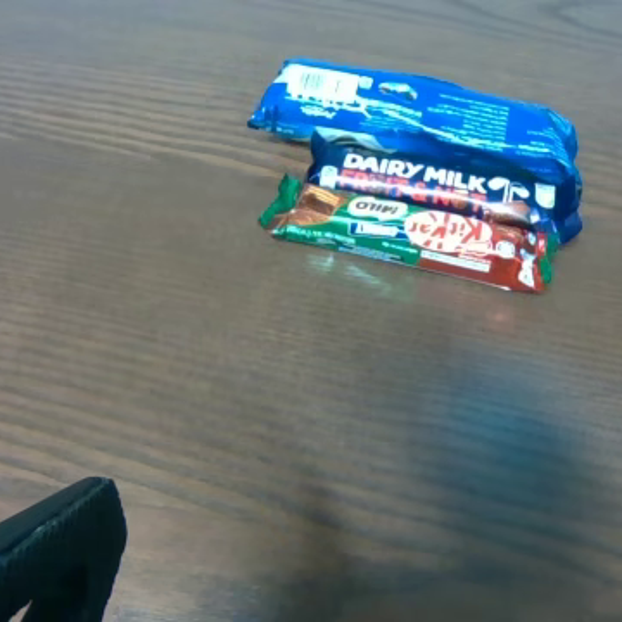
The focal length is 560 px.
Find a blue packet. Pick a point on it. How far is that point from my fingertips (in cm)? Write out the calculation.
Where the fingertips would meet: pixel (370, 510), depth ≈ 9.5 cm
Blue packet: pixel (389, 106), depth ≈ 28.9 cm
Ahead = object depth − fingertip depth = 28.9 − 9.5 = 19.4 cm
Right of the fingertips ≈ 0.8 cm
Down from the fingertips ≈ -14.0 cm
Total distance = √(ahead² + right² + down²) = √(19.4² + 0.8² + (-14.0)²) = 23.9 cm
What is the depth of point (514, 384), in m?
0.24
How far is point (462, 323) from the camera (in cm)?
25.6
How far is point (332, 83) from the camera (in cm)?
29.3
